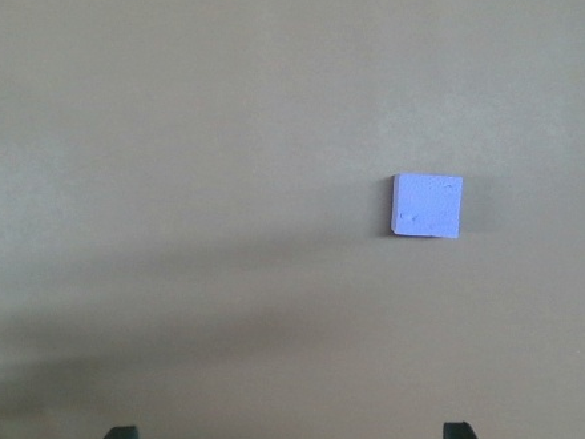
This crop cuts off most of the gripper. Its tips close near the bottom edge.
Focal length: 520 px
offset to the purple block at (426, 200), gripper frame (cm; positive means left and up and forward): -10.7, 6.2, 33.2
